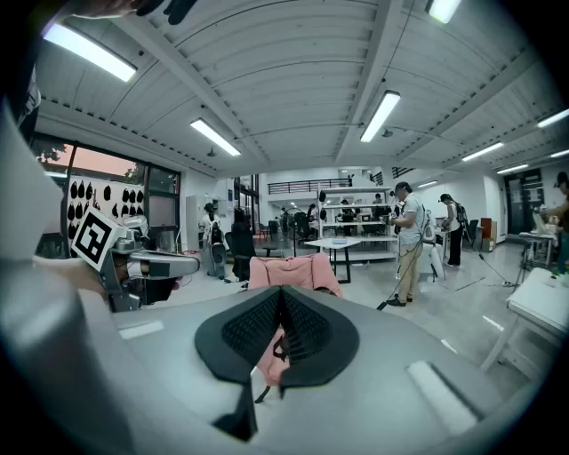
**Question:** I'd like the distance from the camera to the point at <191, 181>.
**Answer:** Estimated at 326cm.

**Question:** Give me the depth of the point at <370, 217>.
**Answer:** 295cm.

**Question:** For the point at <244, 155> and the point at <172, 123>, which is farther from the camera?
**Answer:** It's the point at <244, 155>.

**Question:** Depth difference? the point at <333, 164> vs. the point at <208, 294>.
**Answer:** Just about 157cm.

**Question:** How far is the point at <284, 115> from me, looking through this camera?
**Answer:** 195cm or so.

